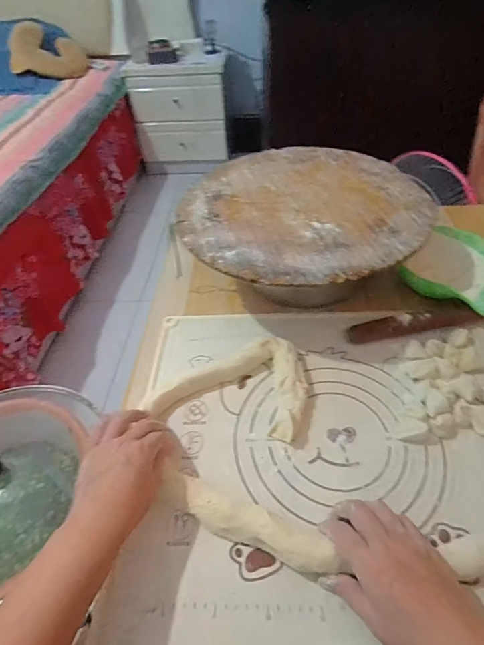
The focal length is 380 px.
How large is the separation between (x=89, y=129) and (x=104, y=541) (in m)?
1.476

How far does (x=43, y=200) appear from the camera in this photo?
1192mm

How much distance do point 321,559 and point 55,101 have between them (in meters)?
1.666

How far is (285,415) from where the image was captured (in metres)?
0.443

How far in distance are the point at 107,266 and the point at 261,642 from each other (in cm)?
146.0

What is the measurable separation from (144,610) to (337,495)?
8.41 inches

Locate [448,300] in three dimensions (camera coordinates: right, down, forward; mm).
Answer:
(285, -30, 522)

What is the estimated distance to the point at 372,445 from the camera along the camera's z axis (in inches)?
17.04

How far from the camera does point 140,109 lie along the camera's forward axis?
70.42 inches

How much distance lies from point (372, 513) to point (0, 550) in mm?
520

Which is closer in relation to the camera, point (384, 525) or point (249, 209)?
point (384, 525)

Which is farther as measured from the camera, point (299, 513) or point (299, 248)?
point (299, 248)

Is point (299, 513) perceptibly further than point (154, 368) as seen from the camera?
No

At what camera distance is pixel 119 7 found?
5.547 ft

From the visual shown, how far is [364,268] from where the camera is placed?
446mm

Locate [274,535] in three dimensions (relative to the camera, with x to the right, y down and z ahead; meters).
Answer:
(0.030, 0.199, 0.354)

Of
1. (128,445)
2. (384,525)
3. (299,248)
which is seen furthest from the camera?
(299,248)

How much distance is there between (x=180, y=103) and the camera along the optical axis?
5.772ft

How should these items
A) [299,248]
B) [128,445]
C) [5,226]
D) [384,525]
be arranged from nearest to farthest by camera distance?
[384,525] < [128,445] < [299,248] < [5,226]

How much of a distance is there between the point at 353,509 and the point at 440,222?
630 millimetres

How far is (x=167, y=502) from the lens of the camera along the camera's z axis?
16.08 inches

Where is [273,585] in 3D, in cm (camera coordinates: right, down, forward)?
(2.9, 24.5, 35.1)

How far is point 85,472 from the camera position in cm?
36.8
